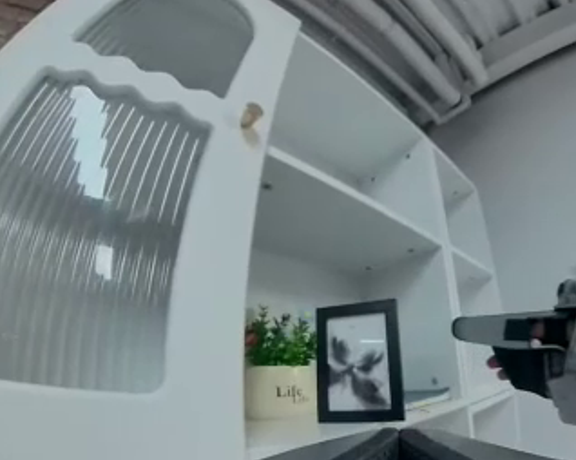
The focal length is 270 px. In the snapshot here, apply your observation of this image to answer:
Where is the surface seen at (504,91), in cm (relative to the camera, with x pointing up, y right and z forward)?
(80.3, 102.8, 110.7)

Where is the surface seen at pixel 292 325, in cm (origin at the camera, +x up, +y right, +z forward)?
(-15.3, 0.2, 43.8)

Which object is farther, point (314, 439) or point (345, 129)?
point (345, 129)

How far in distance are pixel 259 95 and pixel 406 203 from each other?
43.2cm

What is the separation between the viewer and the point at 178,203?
0.251 metres

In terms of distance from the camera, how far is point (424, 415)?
0.296 m

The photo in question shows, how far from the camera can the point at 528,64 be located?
3.377 ft

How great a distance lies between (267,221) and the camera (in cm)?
47.6

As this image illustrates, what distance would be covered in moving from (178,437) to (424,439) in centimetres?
17.7

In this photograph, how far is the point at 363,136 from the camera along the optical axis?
677 mm

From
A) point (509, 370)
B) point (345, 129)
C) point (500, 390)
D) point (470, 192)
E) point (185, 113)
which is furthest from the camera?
point (470, 192)

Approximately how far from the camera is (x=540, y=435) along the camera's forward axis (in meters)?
0.453

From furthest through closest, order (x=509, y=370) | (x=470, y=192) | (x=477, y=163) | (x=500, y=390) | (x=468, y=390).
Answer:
(x=477, y=163) → (x=470, y=192) → (x=500, y=390) → (x=468, y=390) → (x=509, y=370)

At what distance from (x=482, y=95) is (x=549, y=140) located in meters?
0.536

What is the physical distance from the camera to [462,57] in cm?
93.1

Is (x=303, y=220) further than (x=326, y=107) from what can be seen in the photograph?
No

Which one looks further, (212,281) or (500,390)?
(500,390)

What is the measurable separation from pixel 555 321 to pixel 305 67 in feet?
1.976

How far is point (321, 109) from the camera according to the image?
628mm

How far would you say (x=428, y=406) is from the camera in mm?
326

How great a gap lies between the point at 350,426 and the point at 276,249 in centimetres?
36.1

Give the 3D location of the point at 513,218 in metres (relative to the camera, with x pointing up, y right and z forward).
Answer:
(0.094, 0.874, 0.858)

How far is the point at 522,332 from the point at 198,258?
0.940 ft
